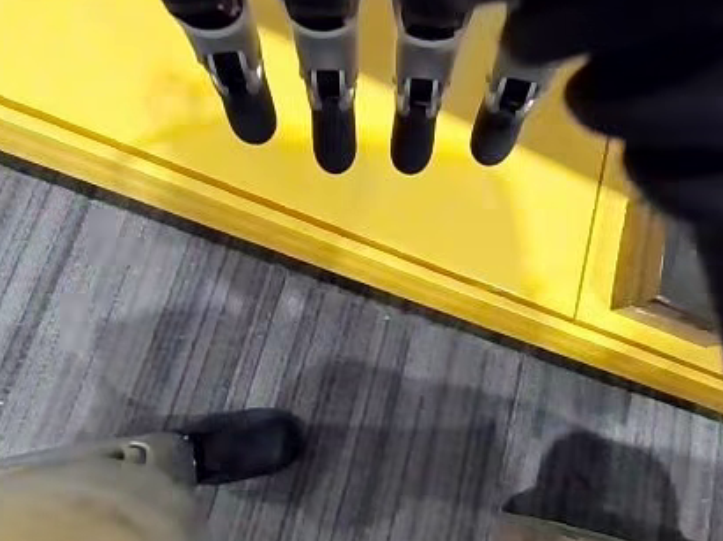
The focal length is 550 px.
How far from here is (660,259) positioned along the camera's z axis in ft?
1.374

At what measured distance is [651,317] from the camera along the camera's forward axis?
0.428 meters

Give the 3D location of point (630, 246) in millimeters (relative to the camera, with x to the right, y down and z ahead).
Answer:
(213, -17, 440)

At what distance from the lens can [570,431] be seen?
608 millimetres

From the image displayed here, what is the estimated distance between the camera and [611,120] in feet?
0.230

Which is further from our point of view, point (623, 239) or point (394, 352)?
point (394, 352)

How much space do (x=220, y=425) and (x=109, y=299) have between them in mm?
168

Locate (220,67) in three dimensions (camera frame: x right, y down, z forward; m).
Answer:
(-0.028, -0.040, 0.113)

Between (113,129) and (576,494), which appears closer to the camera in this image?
(113,129)

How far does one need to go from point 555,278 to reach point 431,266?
0.101m

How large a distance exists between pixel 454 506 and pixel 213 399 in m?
0.275

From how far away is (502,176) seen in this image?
1.416 ft

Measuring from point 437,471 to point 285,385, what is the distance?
0.185m

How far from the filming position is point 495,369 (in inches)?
23.97

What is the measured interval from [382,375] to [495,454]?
0.151 m

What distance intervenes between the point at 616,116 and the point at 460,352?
0.554 meters

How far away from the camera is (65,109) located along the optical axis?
0.369 meters

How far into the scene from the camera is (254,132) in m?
0.153

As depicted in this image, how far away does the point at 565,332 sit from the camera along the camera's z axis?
1.430 ft

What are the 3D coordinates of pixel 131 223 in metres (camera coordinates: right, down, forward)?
(-0.235, -0.046, 0.565)
